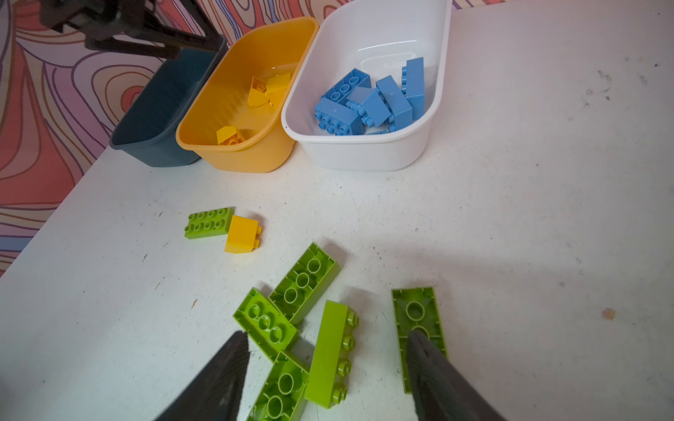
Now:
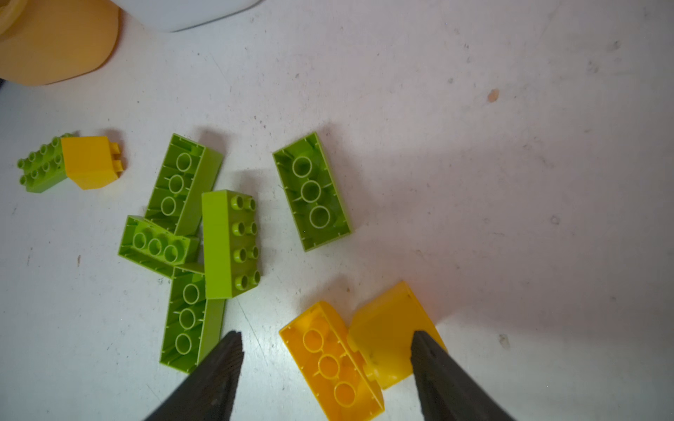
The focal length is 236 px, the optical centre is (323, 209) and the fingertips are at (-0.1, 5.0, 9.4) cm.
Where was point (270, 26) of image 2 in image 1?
[401, 188]
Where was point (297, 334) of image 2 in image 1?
out of view
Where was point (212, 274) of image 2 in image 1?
[316, 377]
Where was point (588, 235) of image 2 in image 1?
out of view
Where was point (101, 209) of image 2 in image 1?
[228, 270]
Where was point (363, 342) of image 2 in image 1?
out of view
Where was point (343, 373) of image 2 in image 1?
out of view
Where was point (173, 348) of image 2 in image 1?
out of view
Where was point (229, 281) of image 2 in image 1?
[330, 391]
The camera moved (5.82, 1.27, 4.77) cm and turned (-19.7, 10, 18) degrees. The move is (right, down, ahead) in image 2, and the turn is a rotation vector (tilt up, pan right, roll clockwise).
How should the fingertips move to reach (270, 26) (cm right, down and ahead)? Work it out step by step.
Match in image 1: (401, 188)
Lens distortion: small
Without the rotation = (401, 188) rotated by (19.7, -10, -18) degrees = (339, 85)
Shift in x = 339 − 270 = 69 px
Pixels from centre = 339 − 323 = 16 px
Depth = (focal length × move right − pixels from centre × move ahead) ÷ shift = (236 × 5.82 − 16 × 4.77) ÷ 69 = (1373.52 − 76.32) ÷ 69 = 1297.2 ÷ 69 = 18.8 cm
Right of the camera ≈ -4.2 cm
Down from the camera ≈ -13.7 cm
Offset = (right, down, depth) − fingertips = (-4.2, -13.7, 18.8) − (-0.1, 5.0, 9.4) = (-4.1, -18.7, 9.4) cm
Is that point where the fingertips would close? no
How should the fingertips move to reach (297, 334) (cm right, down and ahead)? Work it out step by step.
Match in image 1: out of view, so can't triangulate
Depth ≈ 14.5 cm
Right of the camera ≈ -1.6 cm
Down from the camera ≈ 7.2 cm
Offset = (right, down, depth) − fingertips = (-1.6, 7.2, 14.5) − (-0.1, 5.0, 9.4) = (-1.5, 2.2, 5.1) cm
Is that point where the fingertips would close? no
